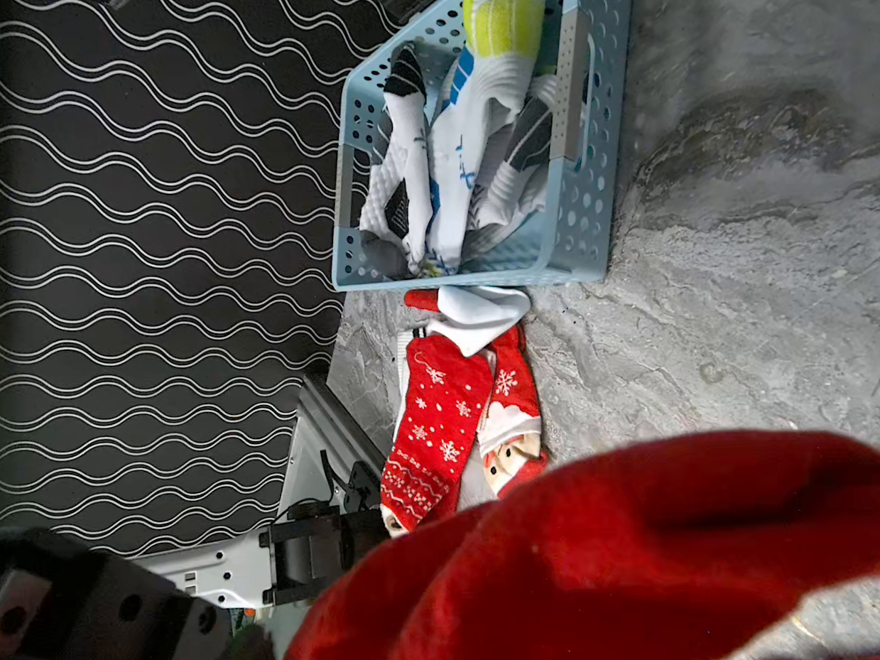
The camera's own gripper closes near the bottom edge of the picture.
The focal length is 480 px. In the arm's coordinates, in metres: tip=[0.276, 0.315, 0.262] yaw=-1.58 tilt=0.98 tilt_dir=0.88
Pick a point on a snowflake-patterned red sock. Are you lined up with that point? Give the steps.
Snowflake-patterned red sock: at (449, 379)
Where the gripper would land if lowered straight down: (794, 509)
Error right in the picture ≈ -0.254 m
Error up in the picture ≈ 0.080 m
Picture right, in the arm's axes = (cos(yaw), sin(yaw)) = (cos(-1.58), sin(-1.58)) = (-0.009, -1.000)
Picture up, in the arm's axes = (-sin(yaw), cos(yaw)) = (1.000, -0.009)
Move = error right × picture right + error up × picture up = -0.254 × (-0.009, -1.000) + 0.080 × (1.000, -0.009) = (0.082, 0.253) m
New position = tip + move = (0.276, 0.315) + (0.082, 0.253) = (0.358, 0.568) m
Length of the move = √(0.082² + 0.253²) = 0.266 m
Lined up (within 0.02 m)? 0.266 ≥ 0.02, so no
